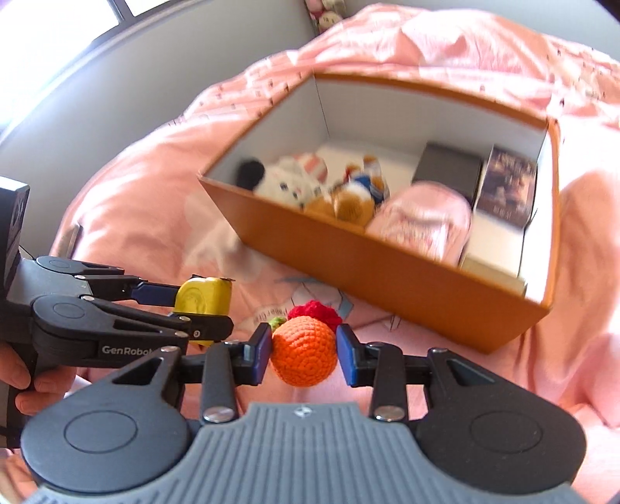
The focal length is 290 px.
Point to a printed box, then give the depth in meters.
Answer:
(508, 186), 0.232 meters

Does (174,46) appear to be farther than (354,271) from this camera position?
Yes

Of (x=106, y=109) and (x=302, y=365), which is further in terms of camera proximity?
(x=106, y=109)

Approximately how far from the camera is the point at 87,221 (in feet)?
0.88

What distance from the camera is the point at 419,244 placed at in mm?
214

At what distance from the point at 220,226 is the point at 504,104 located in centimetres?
34.0

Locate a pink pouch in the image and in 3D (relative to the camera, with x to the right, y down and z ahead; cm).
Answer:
(422, 221), at (9.3, -3.8, 22.8)

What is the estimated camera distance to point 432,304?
7.22 inches

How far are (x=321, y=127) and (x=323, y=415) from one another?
0.37 metres

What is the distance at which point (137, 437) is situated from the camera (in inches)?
1.78

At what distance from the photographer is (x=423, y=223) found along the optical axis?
0.745ft

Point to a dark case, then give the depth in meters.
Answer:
(450,171), 0.282 meters

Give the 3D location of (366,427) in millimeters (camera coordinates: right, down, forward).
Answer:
(12, 34, 54)

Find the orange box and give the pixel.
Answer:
(388,283)

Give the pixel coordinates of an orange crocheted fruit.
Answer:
(304,351)

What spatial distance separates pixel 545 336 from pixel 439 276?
0.14m

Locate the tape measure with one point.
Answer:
(204, 297)

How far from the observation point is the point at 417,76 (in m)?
0.44

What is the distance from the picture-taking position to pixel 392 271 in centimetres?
17.8

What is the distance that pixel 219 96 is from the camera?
20.52 inches

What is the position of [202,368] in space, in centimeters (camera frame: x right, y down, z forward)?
(-3.5, 3.2, 8.3)

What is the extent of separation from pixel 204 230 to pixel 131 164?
0.15m

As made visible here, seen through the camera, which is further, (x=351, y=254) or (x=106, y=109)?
(x=106, y=109)
